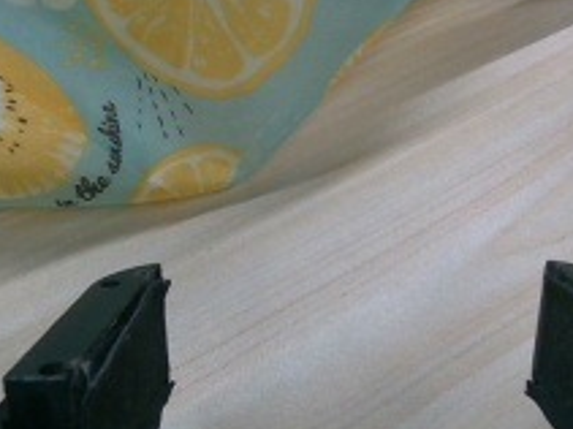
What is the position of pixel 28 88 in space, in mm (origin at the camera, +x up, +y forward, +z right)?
(28, 134, -57)

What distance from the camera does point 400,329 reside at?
134mm

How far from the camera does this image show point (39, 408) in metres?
0.063

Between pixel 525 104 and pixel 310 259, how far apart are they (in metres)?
0.079

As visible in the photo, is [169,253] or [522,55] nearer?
[169,253]

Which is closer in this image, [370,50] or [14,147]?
[14,147]

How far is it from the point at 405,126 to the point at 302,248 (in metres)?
0.048

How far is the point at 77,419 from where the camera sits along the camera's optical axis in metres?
0.063

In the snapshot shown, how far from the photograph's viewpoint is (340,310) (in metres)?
0.137

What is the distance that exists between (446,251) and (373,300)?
0.023 m

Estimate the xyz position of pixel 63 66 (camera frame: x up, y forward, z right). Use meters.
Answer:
(0.033, 0.137, -0.050)

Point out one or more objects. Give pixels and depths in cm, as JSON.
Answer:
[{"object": "bag", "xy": [6, 82], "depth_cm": 13.1}]

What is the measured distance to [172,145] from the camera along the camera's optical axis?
0.483 feet

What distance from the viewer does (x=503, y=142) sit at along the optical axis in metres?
0.162

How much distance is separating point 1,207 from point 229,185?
0.055m

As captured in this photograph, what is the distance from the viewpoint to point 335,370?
0.130 m

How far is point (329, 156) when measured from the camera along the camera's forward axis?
0.160 metres
